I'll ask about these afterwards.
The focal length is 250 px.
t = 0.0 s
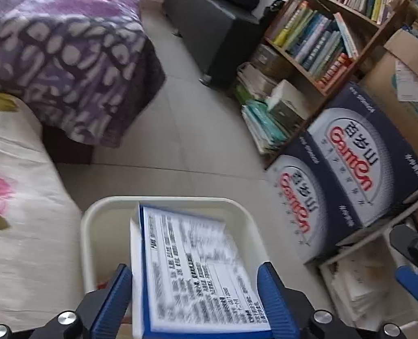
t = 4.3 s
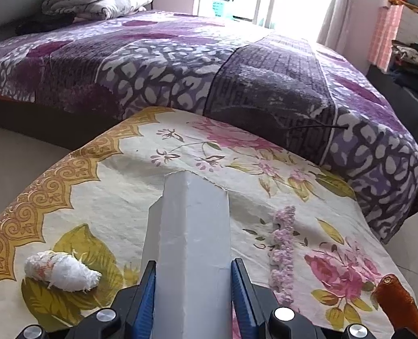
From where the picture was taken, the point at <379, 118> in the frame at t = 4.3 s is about 0.501 m away.
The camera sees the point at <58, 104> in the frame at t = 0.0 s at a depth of 0.371 m.
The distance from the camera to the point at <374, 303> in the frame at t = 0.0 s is 0.597 m.
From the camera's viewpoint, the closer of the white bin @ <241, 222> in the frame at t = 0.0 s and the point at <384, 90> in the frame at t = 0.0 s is the white bin @ <241, 222> in the frame at t = 0.0 s.
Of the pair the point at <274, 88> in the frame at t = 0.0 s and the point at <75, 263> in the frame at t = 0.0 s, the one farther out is the point at <274, 88> in the frame at t = 0.0 s.
